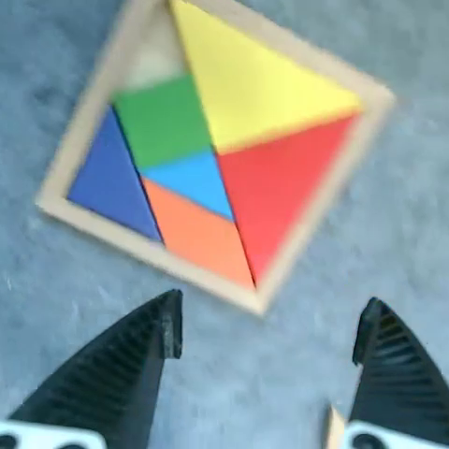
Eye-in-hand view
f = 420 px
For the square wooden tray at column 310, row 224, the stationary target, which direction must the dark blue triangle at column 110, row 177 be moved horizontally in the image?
right
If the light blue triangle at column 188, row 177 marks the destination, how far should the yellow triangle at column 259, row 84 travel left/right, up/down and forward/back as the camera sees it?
3.1 cm to the left, 3.9 cm down and 0.8 cm forward
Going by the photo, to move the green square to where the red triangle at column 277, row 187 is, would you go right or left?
right
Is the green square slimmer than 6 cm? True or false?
true
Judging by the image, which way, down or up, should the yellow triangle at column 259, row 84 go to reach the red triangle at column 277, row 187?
down
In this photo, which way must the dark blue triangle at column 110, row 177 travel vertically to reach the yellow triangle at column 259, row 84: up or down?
up
